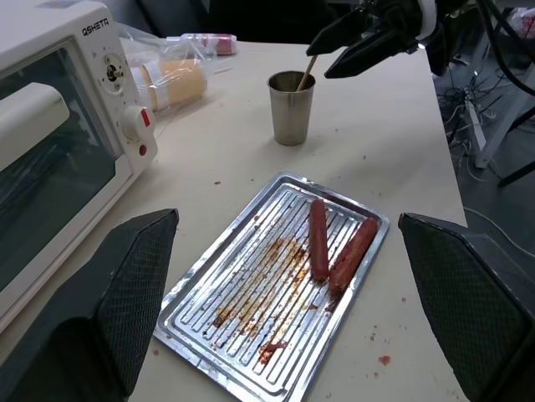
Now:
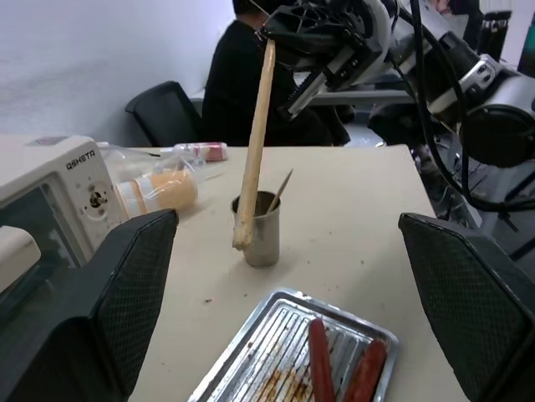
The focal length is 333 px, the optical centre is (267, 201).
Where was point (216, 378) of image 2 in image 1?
[226, 241]
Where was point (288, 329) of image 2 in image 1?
[291, 208]
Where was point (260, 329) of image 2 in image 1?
[266, 206]
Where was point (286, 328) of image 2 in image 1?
[289, 207]
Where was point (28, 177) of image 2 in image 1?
[47, 37]
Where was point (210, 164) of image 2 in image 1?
[218, 57]
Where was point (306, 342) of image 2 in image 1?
[306, 219]
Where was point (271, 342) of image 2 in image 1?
[275, 217]
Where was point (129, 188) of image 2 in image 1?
[139, 73]
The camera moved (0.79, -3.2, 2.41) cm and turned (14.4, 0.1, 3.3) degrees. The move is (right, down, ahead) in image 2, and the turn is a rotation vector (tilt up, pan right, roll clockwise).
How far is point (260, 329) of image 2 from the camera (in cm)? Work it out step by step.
In image 1: (266, 206)
Lens distortion: small
Without the rotation = (266, 206) rotated by (-14.4, -0.1, -3.3) degrees = (268, 292)
Shift in y = 292 - 329 = -37 px
Pixels from centre = 292 - 201 = 91 px
Depth = (focal length * move down - pixels from centre * move ahead) / shift = (333 * (-3.2) - 91 * 2.41) / (-37) = (-1065.6 - 219.31) / (-37) = -1284.91 / (-37) = 34.7 cm
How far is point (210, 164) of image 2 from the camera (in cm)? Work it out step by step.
In image 1: (218, 57)
Lens distortion: small
Without the rotation = (218, 57) rotated by (-14.4, -0.1, -3.3) degrees = (216, 151)
Shift in y = 151 - 164 = -13 px
Pixels from centre = 151 - 201 = -50 px
Depth = (focal length * move down - pixels from centre * move ahead) / shift = (333 * (-3.2) - (-50) * 2.41) / (-13) = (-1065.6 - (-120.5)) / (-13) = -945.1 / (-13) = 72.7 cm
